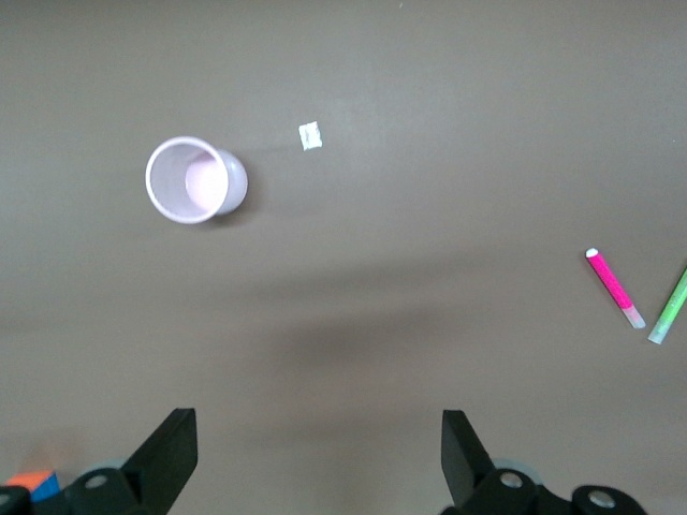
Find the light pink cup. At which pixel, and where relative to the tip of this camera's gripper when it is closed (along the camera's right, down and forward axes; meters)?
[193, 180], offset (-0.187, -0.167, 0.372)

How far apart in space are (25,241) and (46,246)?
29mm

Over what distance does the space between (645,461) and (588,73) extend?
21.90 inches

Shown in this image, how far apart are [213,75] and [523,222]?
0.443 metres

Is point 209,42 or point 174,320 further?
point 174,320

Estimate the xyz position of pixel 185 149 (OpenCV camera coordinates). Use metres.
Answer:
(-0.184, -0.128, 0.471)

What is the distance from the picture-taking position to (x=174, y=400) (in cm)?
60.0

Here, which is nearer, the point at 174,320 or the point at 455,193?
the point at 455,193

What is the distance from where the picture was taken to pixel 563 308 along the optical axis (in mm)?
569

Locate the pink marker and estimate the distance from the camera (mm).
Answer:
(614, 287), 553 mm

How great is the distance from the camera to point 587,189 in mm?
540

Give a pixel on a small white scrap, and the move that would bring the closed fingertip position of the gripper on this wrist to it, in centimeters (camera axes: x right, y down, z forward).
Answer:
(309, 137), offset (-3.7, -22.2, 36.9)

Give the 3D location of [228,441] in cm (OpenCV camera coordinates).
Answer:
(-17.5, 26.5, 61.1)

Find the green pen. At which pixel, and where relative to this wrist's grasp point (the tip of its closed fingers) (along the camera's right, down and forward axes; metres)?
(669, 309), offset (0.449, 0.002, 0.397)

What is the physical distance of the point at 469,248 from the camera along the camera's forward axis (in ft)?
1.824

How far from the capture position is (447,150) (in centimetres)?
53.4

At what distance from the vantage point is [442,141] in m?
0.532

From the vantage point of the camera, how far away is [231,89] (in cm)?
52.3

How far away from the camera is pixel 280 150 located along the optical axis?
537 mm

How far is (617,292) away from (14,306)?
0.829 meters
